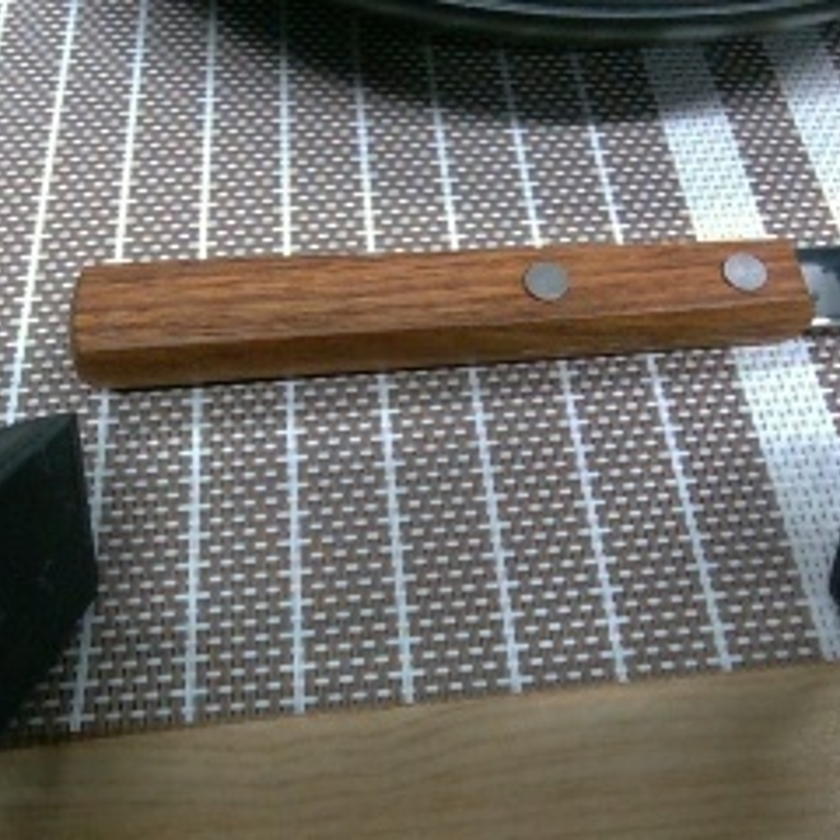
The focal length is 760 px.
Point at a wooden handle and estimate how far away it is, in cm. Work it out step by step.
Pixel: (264, 316)
Edges: (73, 328), (807, 295)
Apparent span = √((807 − 73)² + (328 − 295)²) = 735 px
True span ≈ 9.6 cm
Distance from the camera = focal length × true span / apparent span = 760 × 9.6 / 735 = 9.9 cm
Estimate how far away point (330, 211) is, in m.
0.117
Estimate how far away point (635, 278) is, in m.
0.101
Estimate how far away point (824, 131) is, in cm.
12.5
